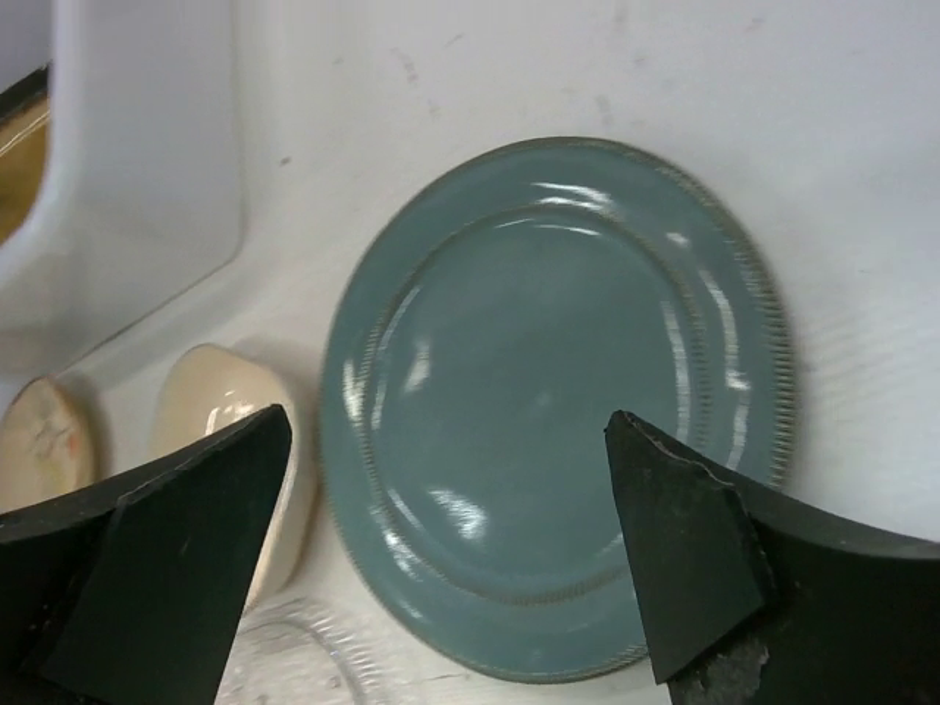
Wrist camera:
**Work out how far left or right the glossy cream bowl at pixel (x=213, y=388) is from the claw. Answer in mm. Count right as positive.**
-161

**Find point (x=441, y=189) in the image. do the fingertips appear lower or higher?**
lower

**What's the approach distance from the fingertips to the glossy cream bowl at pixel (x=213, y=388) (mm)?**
138

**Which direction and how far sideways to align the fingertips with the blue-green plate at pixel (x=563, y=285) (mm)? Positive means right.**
+46

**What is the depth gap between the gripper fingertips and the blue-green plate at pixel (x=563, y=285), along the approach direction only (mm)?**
101

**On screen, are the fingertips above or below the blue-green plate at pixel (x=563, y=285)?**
below

